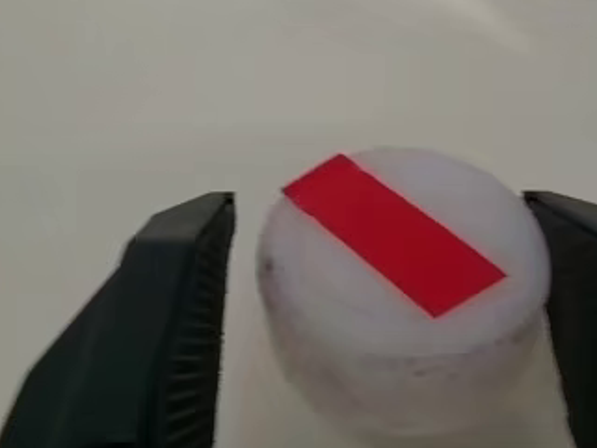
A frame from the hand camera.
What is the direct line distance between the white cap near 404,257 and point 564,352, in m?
About 0.022 m apart.

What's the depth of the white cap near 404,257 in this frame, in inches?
Roughly 3.4 in from the viewpoint.

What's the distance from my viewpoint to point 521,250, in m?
I'd say 0.088 m.

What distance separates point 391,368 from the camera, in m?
Depth: 0.081 m.

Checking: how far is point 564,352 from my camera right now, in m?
Approximately 0.088 m.

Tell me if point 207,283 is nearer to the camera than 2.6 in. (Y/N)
N.

